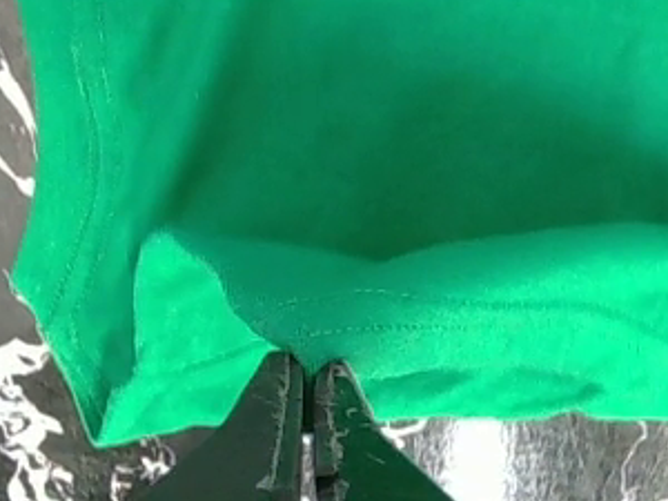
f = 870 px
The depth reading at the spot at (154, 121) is twenty-five centimetres.
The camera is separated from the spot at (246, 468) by ten centimetres.
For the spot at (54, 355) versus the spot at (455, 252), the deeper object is the spot at (54, 355).
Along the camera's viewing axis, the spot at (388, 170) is twenty-six centimetres out.
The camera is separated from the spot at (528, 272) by twenty-five centimetres.
